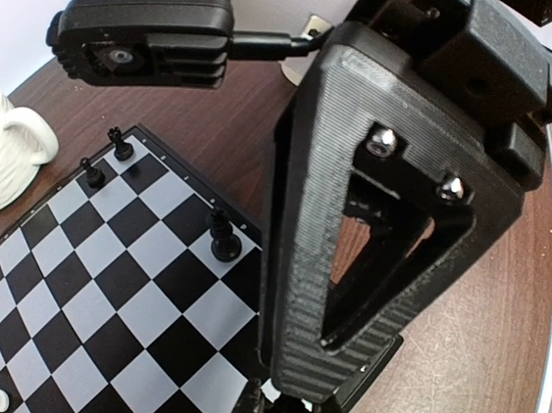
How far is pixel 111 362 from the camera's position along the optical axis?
0.17 metres

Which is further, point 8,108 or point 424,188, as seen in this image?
point 8,108

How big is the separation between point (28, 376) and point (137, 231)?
130 mm

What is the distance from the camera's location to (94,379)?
0.523ft

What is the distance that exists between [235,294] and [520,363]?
0.21 m

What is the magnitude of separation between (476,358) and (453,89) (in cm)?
19.4

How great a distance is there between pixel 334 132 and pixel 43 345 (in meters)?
0.22

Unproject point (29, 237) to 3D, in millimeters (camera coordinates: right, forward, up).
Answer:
(-199, 215, -22)

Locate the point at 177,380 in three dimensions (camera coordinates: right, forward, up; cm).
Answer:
(-5.6, 16.2, -9.7)

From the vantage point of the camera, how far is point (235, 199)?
0.25 metres

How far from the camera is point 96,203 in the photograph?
0.759 ft

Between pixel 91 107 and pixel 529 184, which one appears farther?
pixel 91 107

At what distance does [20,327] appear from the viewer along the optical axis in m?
0.17

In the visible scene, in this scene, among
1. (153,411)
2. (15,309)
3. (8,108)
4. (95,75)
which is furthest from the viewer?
(8,108)

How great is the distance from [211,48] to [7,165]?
0.27 metres

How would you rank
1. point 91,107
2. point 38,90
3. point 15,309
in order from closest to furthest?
point 15,309, point 91,107, point 38,90

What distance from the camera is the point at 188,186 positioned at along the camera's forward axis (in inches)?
9.35

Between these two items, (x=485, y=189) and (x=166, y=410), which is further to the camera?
(x=166, y=410)

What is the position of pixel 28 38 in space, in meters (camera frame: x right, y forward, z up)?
(-0.395, 0.382, 0.274)

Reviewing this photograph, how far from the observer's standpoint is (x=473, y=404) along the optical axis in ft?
0.52

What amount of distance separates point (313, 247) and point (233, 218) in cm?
15.8

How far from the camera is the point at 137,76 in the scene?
0.317 feet

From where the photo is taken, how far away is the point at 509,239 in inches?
8.90
